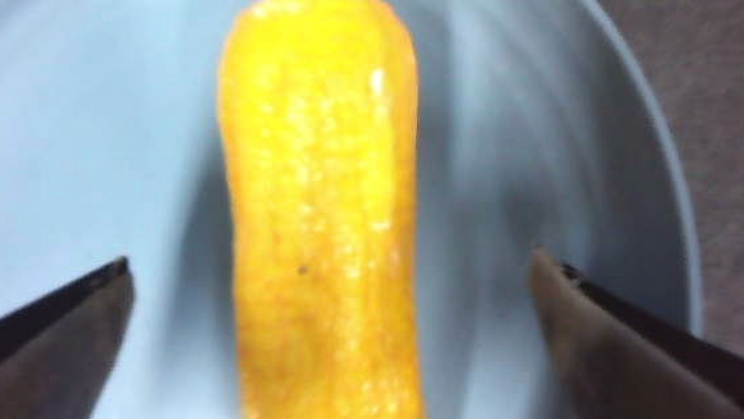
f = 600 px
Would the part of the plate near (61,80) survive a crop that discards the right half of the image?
yes
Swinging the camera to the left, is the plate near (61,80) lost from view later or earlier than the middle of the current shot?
later
